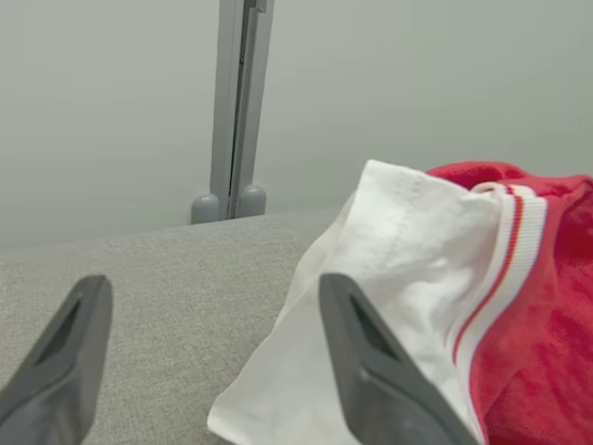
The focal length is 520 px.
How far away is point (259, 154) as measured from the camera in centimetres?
72.7

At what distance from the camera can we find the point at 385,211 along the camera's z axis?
0.527 feet

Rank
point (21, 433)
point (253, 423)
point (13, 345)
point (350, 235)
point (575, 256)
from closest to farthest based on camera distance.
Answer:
point (21, 433)
point (350, 235)
point (253, 423)
point (575, 256)
point (13, 345)

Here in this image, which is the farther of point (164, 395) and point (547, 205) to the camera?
point (164, 395)

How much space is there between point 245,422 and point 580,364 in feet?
0.428

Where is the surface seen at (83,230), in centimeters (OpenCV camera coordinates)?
(-27.2, 1.0, 64.5)

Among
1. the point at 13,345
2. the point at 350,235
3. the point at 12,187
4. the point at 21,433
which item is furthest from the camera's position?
the point at 12,187

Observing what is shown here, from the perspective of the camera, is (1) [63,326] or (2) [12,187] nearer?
(1) [63,326]

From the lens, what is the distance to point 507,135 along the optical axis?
902mm

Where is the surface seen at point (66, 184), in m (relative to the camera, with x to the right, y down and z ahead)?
(-0.278, -0.046, 0.609)

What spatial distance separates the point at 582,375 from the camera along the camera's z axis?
209 millimetres

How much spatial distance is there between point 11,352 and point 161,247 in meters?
0.136

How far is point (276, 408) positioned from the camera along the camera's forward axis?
19.3cm

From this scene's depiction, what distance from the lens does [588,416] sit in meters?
0.205

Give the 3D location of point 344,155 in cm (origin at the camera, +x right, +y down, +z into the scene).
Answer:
(6.7, -9.6, 78.6)

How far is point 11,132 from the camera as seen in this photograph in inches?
21.71

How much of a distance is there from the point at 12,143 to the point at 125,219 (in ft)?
0.554

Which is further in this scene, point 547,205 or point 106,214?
point 106,214

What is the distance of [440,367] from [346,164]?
0.641 metres

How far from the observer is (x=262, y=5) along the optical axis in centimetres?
62.4

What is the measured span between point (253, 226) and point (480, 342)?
9.84 inches

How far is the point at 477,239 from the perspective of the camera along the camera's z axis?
16.9 centimetres

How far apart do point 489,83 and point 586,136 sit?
274 mm
